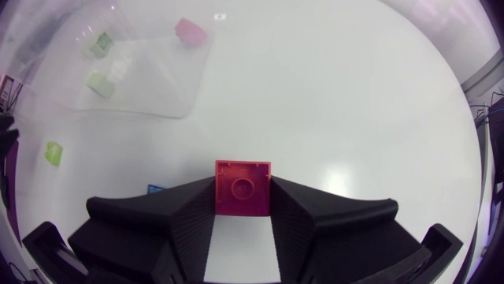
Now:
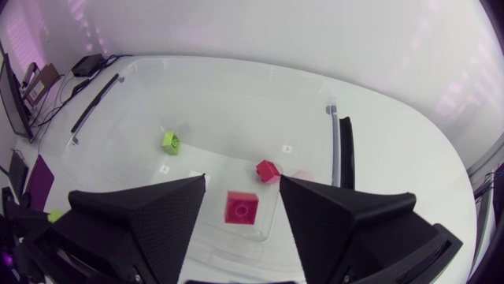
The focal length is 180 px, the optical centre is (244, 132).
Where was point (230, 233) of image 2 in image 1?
[147, 114]
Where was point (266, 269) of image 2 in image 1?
[194, 159]
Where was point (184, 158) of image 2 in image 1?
[112, 55]
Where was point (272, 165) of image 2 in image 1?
[194, 24]
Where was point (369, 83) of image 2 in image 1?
out of view
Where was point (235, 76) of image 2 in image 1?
out of view
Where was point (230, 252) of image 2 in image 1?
[147, 139]
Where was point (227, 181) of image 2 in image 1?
[149, 59]
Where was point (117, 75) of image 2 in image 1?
out of view
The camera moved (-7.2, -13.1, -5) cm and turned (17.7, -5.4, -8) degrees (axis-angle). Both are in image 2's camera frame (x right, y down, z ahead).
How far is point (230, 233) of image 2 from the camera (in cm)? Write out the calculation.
Same point in image 1: (147, 114)
Lens distortion: too large to triangulate
Depth ≈ 24.3 cm
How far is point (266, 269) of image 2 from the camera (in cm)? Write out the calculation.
Same point in image 1: (194, 159)
Lens distortion: too large to triangulate
Depth ≈ 20.7 cm
